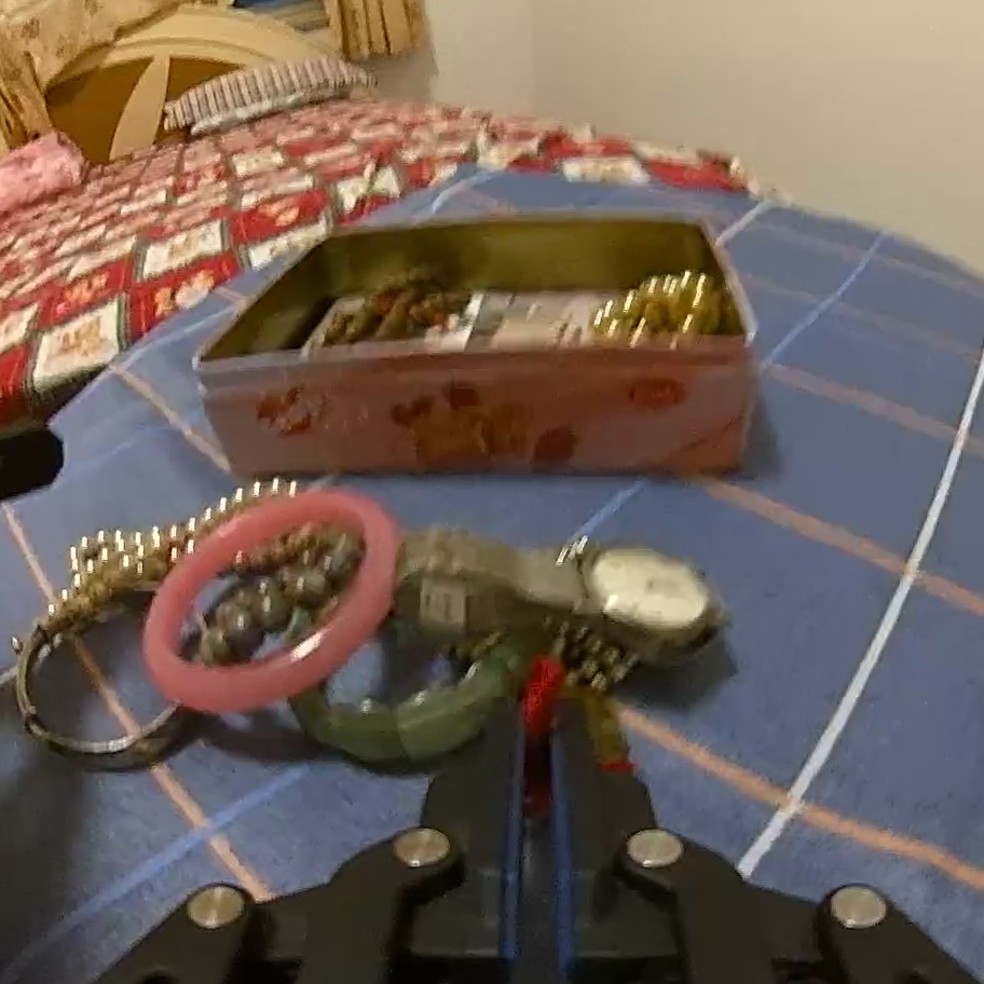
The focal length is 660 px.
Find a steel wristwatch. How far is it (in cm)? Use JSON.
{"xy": [645, 589], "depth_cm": 15.3}
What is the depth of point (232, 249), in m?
0.465
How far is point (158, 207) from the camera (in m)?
0.717
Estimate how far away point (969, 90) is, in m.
0.839
